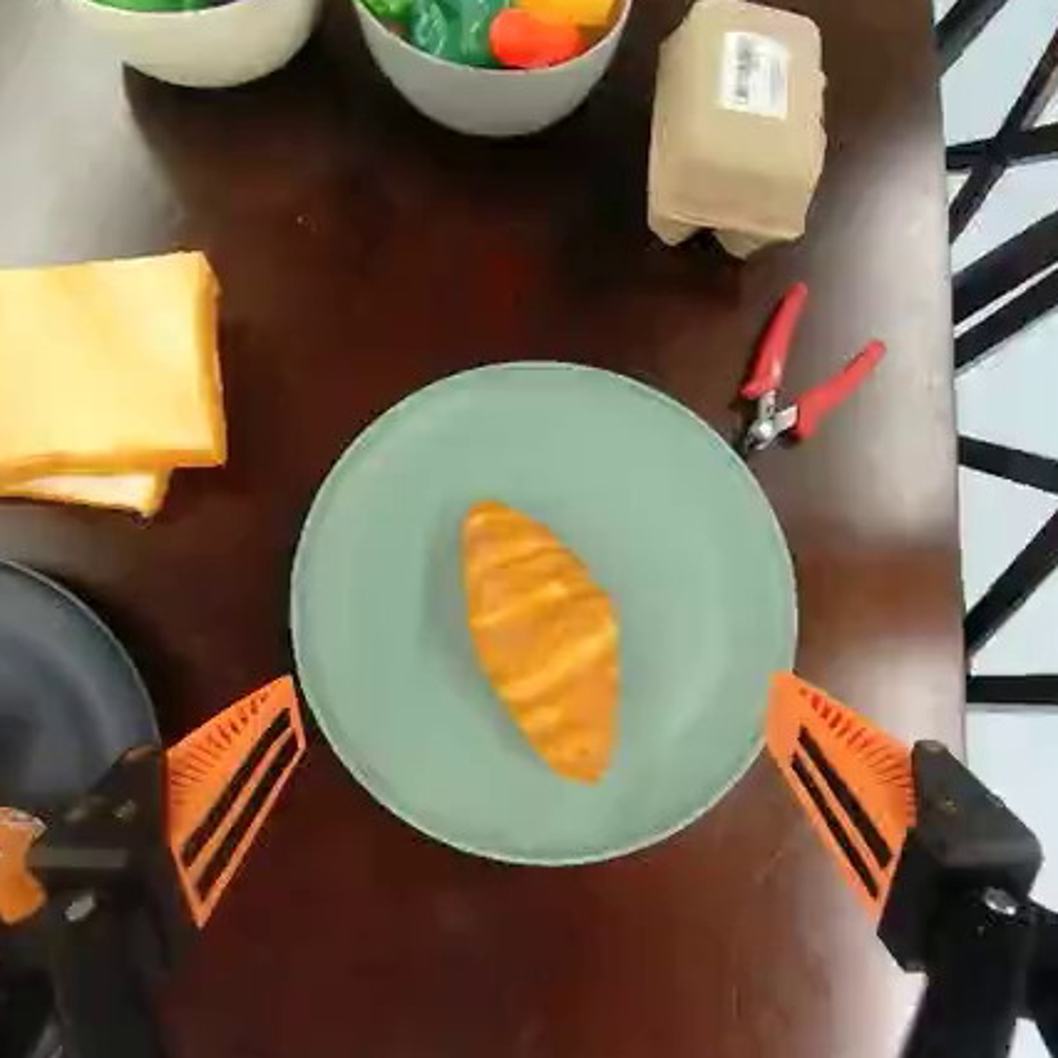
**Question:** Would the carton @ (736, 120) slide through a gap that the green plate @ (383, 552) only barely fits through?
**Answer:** yes

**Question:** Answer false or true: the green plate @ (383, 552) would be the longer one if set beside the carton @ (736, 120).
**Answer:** true

